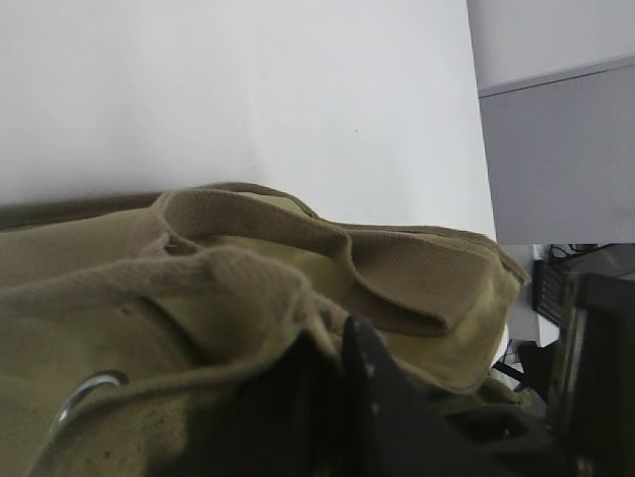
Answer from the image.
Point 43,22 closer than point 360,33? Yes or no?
Yes
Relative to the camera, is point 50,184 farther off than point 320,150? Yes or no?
No
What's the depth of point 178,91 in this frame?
31.0 cm
